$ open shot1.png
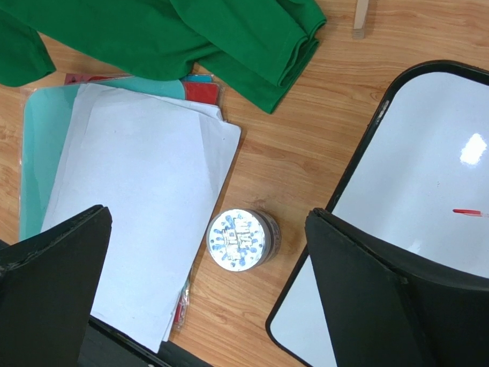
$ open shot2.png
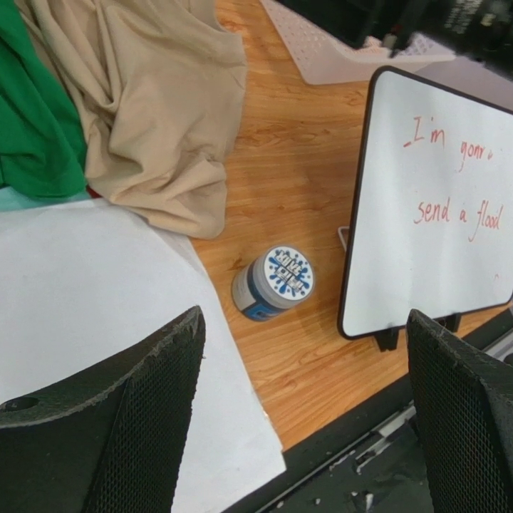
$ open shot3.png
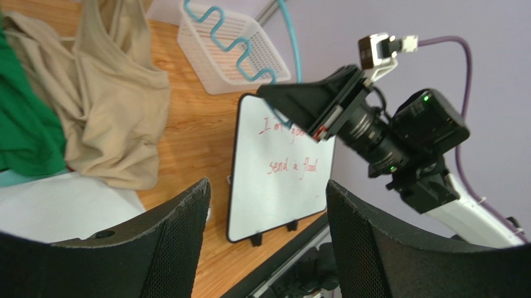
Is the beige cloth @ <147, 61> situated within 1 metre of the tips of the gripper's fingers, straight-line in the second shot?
yes
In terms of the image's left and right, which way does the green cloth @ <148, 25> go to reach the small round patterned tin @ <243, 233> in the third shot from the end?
right
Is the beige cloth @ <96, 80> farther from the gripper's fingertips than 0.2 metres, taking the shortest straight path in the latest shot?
yes
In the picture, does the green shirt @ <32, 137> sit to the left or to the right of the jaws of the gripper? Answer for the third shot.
left
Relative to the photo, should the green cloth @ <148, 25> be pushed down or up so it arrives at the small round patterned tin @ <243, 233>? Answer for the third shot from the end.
down
